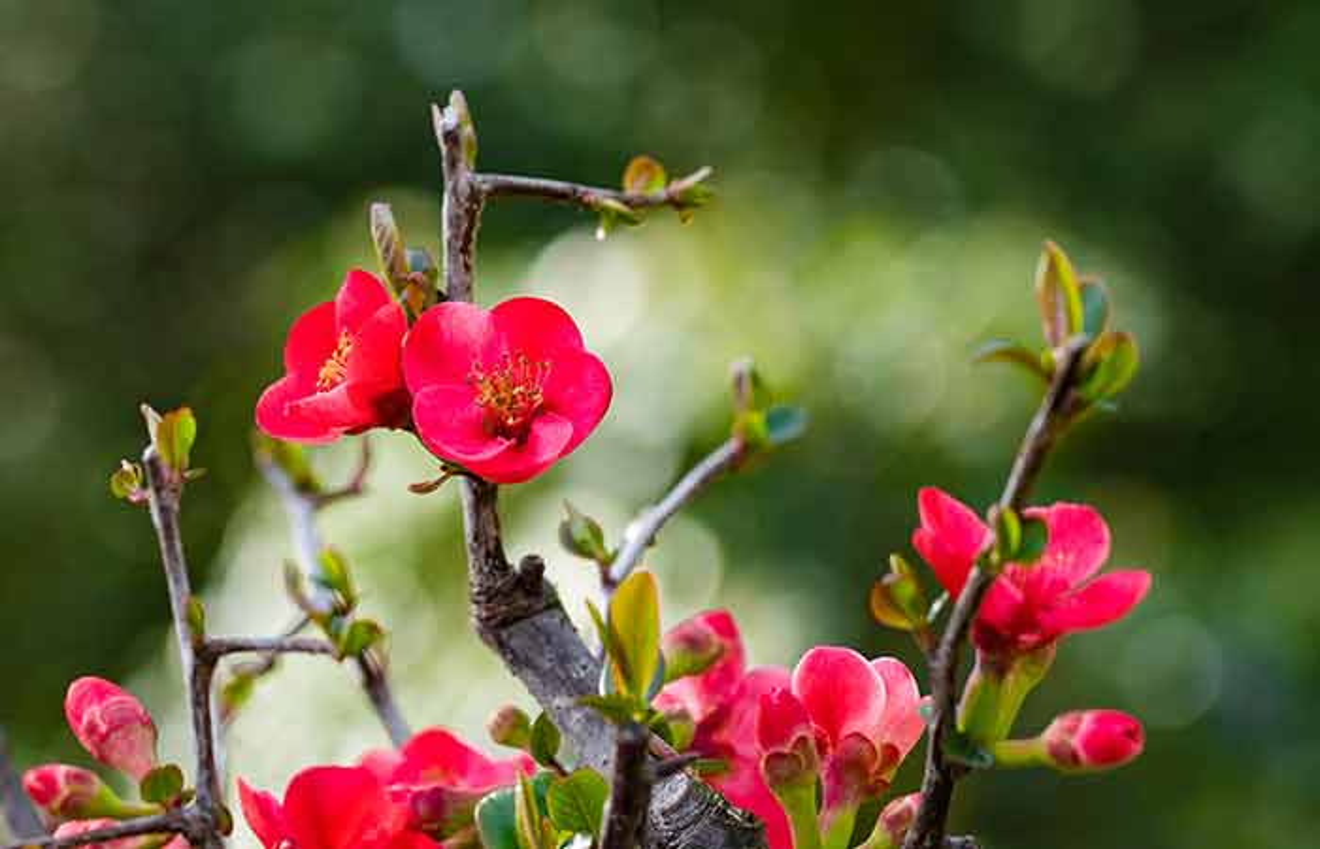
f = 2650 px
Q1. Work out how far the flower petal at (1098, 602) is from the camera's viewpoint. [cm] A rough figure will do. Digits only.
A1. 46

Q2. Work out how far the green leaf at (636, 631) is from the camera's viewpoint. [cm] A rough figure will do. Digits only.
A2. 42

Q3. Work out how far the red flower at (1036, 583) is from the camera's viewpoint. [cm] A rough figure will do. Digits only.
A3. 46

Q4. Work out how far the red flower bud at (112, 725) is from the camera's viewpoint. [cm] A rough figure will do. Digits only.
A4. 48

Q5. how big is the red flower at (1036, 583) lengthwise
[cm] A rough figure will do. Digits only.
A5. 4

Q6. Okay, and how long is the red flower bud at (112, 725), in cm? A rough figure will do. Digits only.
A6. 2

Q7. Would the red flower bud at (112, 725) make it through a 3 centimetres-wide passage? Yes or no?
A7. yes

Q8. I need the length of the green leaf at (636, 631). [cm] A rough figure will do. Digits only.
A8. 2

